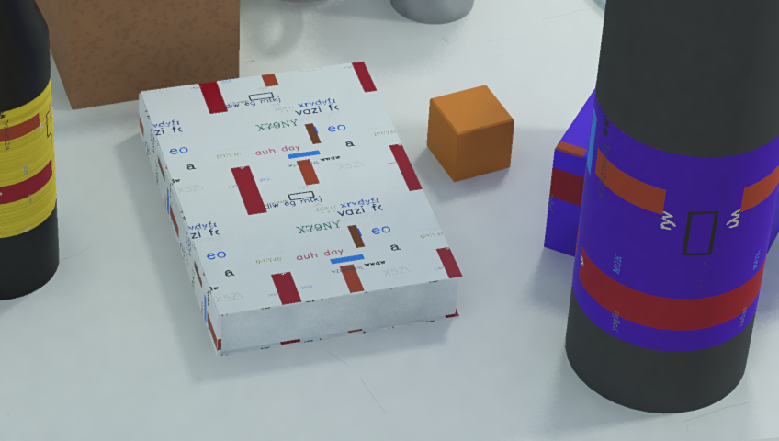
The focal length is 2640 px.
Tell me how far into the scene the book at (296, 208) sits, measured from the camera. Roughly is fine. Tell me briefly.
4 feet from the camera.
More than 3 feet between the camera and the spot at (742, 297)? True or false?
true
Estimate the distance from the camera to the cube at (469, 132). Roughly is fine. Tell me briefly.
Roughly 4 feet from the viewpoint.
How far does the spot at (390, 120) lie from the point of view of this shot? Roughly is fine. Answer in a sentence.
The camera is 4 feet from the spot at (390, 120).
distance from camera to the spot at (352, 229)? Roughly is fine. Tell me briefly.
Looks like 4 feet.
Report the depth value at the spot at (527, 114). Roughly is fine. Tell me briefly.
Around 5 feet.
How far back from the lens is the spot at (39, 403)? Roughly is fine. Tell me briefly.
About 4 feet.
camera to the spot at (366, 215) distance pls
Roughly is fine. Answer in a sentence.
I'd estimate 4 feet.
